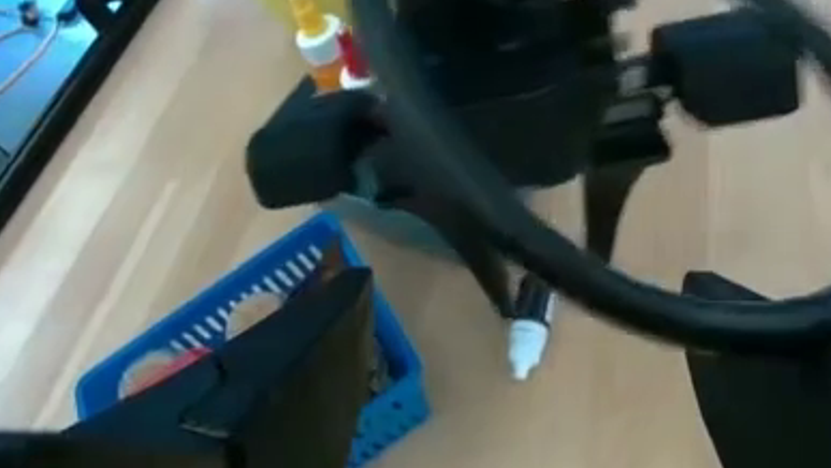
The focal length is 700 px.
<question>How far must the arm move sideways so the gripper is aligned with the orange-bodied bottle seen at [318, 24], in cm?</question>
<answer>9 cm left</answer>
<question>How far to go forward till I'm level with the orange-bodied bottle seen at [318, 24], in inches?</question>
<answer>approximately 11 in</answer>
